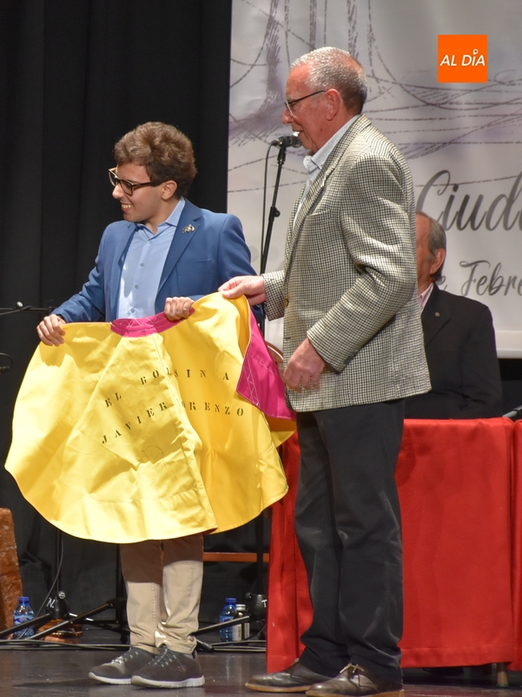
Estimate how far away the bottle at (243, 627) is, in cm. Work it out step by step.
Opposite edges: (240, 603), (240, 640)
True size: about 11.4 cm
Apparent size = 640 - 603 = 37 px
Focal length: about 5650 px
Depth = focal length * true size / apparent size = 5650 * 11.4 / 37 = 1740.8 cm
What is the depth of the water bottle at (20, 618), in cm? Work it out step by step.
Opposite edges: (24, 596), (21, 639)
True size: about 13.5 cm
Apparent size = sqrt((24 - 21)^2 + (639 - 596)^2) = 43 px
Depth = focal length * true size / apparent size = 5650 * 13.5 / 43 = 1773.8 cm
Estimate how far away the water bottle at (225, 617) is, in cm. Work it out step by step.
Opposite edges: (228, 597), (225, 642)
True size: about 13.6 cm
Apparent size = sqrt((228 - 225)^2 + (642 - 597)^2) = 45 px
Depth = focal length * true size / apparent size = 5650 * 13.6 / 45 = 1707.6 cm
